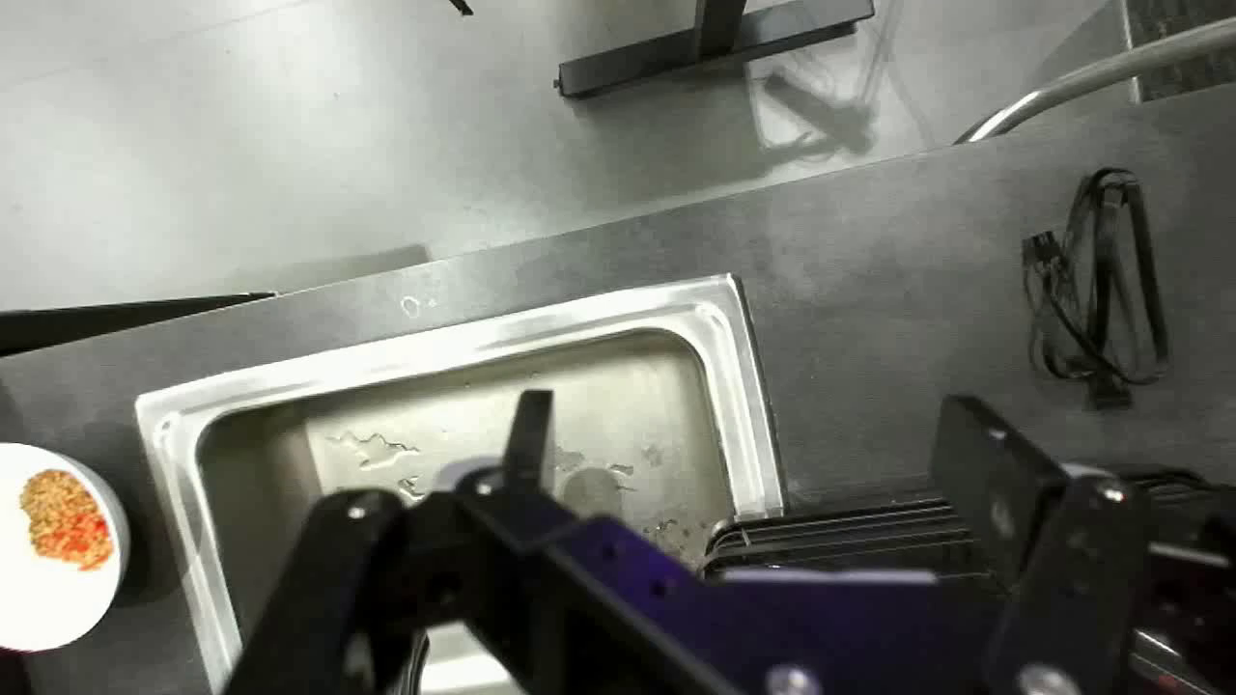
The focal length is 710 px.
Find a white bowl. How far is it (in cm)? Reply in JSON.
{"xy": [30, 578], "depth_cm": 66.5}
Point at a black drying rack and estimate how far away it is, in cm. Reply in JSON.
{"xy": [849, 532], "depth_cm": 55.9}
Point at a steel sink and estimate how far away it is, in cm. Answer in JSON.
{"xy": [435, 357], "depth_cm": 60.9}
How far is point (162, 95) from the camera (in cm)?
152.7
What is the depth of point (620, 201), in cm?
145.6
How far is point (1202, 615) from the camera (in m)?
0.113
